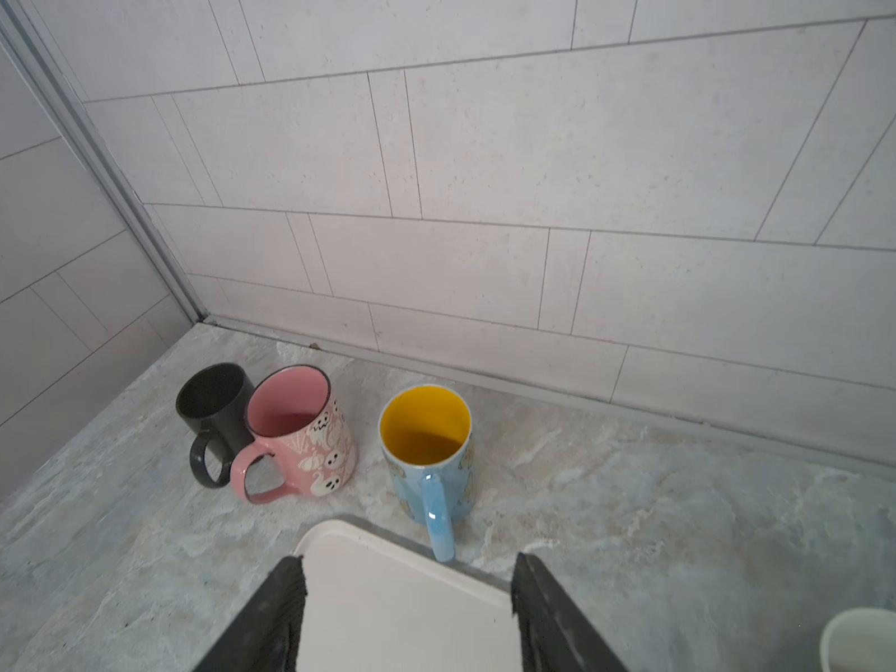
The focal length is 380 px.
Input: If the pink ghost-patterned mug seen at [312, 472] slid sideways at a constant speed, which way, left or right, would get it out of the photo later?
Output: right
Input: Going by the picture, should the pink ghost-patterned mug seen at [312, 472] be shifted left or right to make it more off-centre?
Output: left
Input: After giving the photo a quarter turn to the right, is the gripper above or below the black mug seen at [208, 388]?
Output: below
